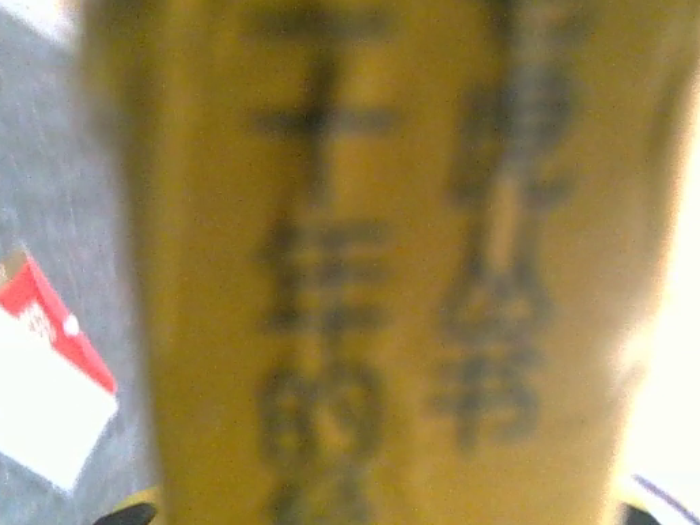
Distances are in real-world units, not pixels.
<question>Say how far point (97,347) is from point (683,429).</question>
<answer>Straight line: 66.5 cm.</answer>
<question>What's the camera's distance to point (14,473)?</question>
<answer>About 42.0 cm.</answer>
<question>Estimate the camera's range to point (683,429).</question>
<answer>I'd estimate 63.4 cm.</answer>
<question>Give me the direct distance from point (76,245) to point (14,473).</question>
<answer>Estimated: 21.1 cm.</answer>
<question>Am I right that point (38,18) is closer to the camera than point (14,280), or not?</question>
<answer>no</answer>
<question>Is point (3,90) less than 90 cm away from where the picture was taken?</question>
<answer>yes</answer>
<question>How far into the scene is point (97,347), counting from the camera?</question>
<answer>Its depth is about 52.7 cm.</answer>
